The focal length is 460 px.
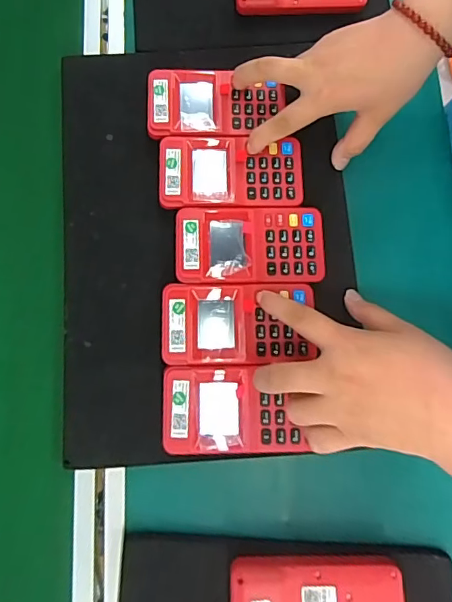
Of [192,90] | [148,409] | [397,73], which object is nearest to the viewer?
[397,73]

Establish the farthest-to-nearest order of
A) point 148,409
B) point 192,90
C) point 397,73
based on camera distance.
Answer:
point 148,409
point 192,90
point 397,73

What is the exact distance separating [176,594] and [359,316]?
0.809 ft

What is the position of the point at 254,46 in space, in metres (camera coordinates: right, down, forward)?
(0.028, -0.243, 0.392)

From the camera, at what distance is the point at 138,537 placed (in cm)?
42.3

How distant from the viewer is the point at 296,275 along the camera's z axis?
39.3cm

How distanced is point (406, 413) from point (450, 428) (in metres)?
0.02

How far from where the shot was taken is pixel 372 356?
0.33m

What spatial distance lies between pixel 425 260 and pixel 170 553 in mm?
313

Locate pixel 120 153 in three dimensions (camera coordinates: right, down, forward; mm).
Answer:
(-95, -135, 392)

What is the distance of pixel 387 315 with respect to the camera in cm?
36.6

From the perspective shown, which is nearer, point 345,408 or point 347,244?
point 345,408

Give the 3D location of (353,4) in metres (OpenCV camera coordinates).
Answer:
(0.120, -0.275, 0.377)

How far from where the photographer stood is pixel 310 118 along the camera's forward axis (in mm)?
342

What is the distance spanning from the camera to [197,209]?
1.247 feet

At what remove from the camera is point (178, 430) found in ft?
1.28

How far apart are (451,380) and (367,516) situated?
180mm

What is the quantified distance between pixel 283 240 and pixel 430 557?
25.8 centimetres

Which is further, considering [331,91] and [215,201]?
[215,201]

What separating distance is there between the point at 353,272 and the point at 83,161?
0.828ft

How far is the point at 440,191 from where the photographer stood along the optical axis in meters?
0.42

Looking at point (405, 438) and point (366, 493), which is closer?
point (405, 438)

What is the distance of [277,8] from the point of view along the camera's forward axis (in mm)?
377
